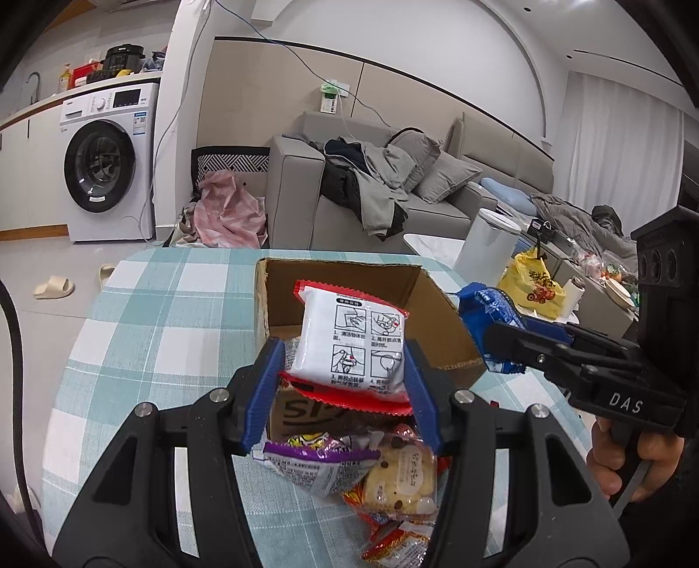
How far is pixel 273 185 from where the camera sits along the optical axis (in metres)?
1.283

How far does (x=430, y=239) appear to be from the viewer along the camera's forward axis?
100.3cm

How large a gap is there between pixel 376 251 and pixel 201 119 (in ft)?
4.706

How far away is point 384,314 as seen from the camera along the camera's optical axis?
5.21 inches

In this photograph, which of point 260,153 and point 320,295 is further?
point 260,153

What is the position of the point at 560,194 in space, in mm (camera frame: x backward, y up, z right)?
(-2464, 1001, 2787)

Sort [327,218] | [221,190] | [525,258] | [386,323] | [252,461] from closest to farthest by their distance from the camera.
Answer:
[386,323] → [252,461] → [525,258] → [327,218] → [221,190]

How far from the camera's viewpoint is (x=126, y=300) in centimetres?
29.8

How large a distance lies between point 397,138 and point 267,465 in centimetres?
180.1

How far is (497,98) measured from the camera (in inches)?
73.17

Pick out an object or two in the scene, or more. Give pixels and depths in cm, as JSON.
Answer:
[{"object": "cardboard box", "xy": [350, 280], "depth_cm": 31.2}]

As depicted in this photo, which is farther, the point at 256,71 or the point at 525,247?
the point at 256,71

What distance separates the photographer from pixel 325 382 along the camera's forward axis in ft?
0.346

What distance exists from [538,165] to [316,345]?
3.407 metres

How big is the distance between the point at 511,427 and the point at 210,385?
27.2cm

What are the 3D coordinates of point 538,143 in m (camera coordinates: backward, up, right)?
(-2.280, 1.537, 2.355)

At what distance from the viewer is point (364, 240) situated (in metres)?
1.337

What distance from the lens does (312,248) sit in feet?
4.361
